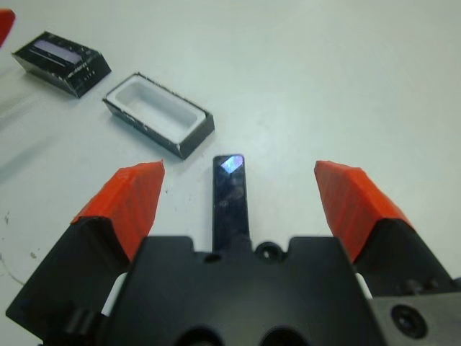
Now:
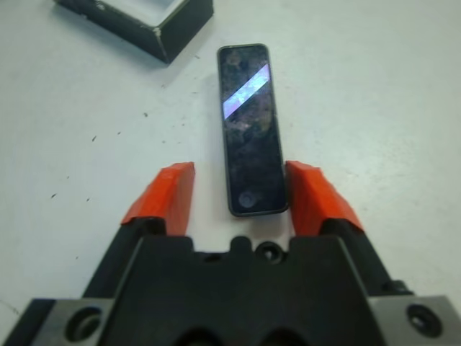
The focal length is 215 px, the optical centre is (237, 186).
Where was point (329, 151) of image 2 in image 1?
[283, 220]
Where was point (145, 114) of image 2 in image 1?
[166, 191]
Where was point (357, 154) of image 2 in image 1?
[302, 223]
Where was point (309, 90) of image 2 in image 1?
[272, 179]
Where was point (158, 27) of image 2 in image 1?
[179, 144]
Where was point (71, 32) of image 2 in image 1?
[123, 135]
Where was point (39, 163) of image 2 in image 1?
hidden
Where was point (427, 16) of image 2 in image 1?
[356, 129]
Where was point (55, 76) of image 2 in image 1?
[111, 164]
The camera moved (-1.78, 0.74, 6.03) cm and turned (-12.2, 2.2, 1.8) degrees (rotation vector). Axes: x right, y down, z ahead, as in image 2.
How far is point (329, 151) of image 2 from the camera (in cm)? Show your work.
Match in image 1: (283, 220)
Lens distortion: small
With the camera's turn undone = (283, 220) rotated by (12.2, -2.2, -1.8) degrees = (274, 173)
Shift in x = 274 - 329 = -55 px
Pixels from centre = 274 - 237 = 37 px
Depth = (focal length * move right - pixels from centre * move ahead) / shift = (215 * (-1.78) - 37 * 6.03) / (-55) = (-382.7 - 223.11) / (-55) = -605.81 / (-55) = 11.0 cm
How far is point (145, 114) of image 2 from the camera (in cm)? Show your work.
Match in image 1: (166, 191)
Lens distortion: small
With the camera's turn undone = (166, 191) rotated by (12.2, -2.2, -1.8) degrees = (155, 147)
Shift in y = 147 - 114 = 33 px
Pixels from centre = 147 - 186 = -39 px
Depth = (focal length * move down - pixels from centre * move ahead) / shift = (215 * 0.74 - (-39) * 6.03) / 33 = (159.1 - (-235.17)) / 33 = 394.27 / 33 = 11.9 cm
